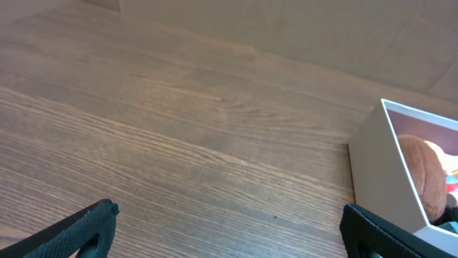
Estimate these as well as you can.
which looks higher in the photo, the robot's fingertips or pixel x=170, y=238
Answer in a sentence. In the photo, the robot's fingertips appear higher than pixel x=170, y=238.
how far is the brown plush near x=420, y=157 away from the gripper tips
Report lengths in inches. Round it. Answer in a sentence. The brown plush near x=420, y=157 is located 10 inches from the end effector's fingertips.
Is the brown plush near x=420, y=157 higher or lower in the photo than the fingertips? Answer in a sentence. In the photo, the brown plush near x=420, y=157 appears higher than the fingertips.
